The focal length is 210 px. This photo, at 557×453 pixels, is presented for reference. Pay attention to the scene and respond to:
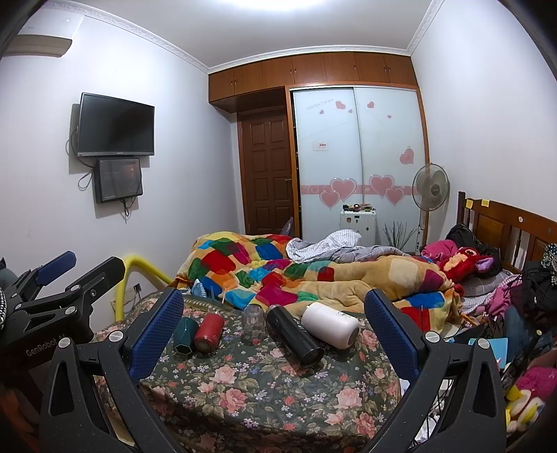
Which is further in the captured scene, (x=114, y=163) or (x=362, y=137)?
(x=362, y=137)

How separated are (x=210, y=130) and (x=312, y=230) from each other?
1799mm

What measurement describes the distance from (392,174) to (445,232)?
852mm

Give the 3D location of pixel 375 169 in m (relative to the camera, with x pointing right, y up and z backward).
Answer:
(1.127, 0.658, -2.065)

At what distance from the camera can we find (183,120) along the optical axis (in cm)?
194.5

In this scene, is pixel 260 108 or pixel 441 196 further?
pixel 260 108

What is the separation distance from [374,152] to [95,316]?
9.524ft

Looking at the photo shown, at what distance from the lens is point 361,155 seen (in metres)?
2.080

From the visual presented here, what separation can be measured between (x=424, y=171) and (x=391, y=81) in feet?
3.913

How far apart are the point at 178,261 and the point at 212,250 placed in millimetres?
1072

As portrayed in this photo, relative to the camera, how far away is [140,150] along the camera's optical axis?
1.370 meters

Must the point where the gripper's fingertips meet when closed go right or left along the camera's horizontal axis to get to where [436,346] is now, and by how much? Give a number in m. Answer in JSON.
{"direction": "right", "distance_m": 0.064}

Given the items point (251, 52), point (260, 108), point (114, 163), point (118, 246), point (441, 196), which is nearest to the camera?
point (114, 163)

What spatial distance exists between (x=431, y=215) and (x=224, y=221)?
2.638 meters

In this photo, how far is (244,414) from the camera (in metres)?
0.303

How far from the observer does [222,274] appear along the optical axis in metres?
0.999

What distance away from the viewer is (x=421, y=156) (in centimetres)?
185.7

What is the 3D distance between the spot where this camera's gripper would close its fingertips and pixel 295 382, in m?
0.384

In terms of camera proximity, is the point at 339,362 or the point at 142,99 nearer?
the point at 339,362

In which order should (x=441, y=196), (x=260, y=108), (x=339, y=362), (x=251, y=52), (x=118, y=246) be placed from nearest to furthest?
(x=339, y=362) < (x=118, y=246) < (x=441, y=196) < (x=251, y=52) < (x=260, y=108)

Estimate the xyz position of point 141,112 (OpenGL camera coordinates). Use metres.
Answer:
(-1.042, 0.952, -1.312)

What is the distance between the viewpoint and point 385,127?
6.264 feet

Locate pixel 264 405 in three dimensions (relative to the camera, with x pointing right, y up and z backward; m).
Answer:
(-0.014, -0.346, -0.323)

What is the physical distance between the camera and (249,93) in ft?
7.342

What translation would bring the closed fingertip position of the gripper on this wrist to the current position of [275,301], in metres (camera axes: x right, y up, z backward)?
(0.015, -0.247, -0.701)

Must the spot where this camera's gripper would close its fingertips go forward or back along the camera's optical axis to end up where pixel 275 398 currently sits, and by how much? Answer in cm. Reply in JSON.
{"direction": "forward", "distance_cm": 21.0}

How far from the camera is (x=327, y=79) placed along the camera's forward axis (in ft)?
6.305
